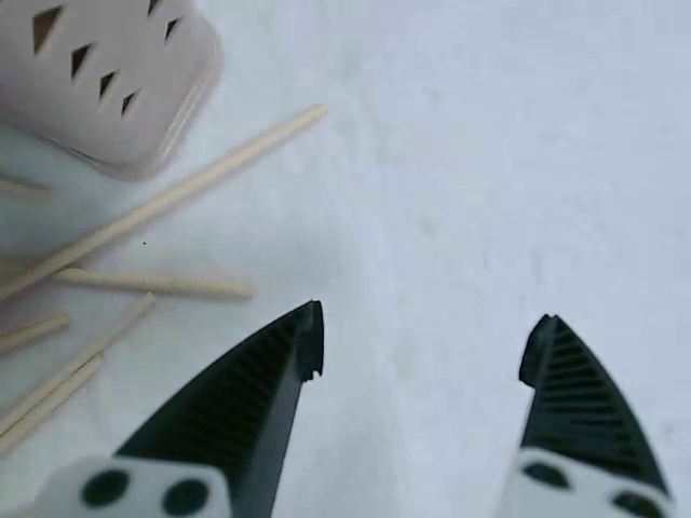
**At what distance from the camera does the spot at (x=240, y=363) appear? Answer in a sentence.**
That's 10.7 cm.

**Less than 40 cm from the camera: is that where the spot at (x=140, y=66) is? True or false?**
true

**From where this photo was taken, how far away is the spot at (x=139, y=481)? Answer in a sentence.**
It's 7.3 cm away.

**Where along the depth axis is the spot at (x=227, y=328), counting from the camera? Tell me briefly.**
Maybe 20.0 cm.

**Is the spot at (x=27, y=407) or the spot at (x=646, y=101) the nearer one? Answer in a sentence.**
The spot at (x=27, y=407) is nearer the lens.

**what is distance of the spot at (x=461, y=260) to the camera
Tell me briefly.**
Depth: 21.1 cm.

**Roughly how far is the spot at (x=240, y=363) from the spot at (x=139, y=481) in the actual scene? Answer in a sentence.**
I get 3.6 cm.

